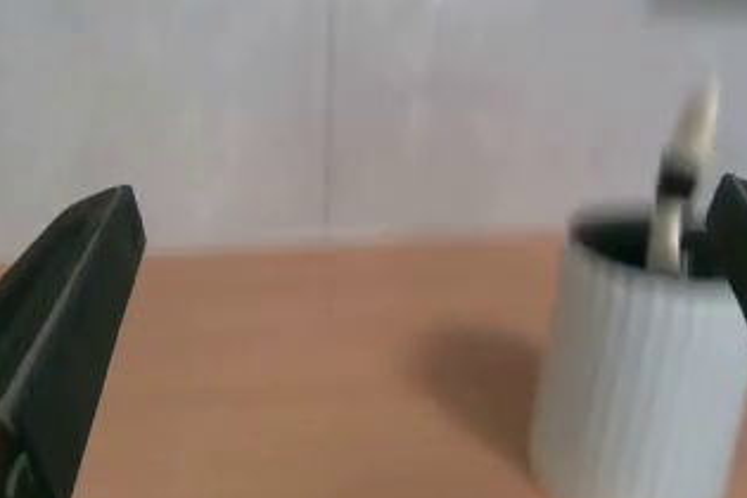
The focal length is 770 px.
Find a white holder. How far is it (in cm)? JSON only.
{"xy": [650, 359], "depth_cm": 47.6}
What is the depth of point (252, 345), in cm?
72.7
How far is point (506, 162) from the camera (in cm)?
101.7
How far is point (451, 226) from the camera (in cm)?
103.6
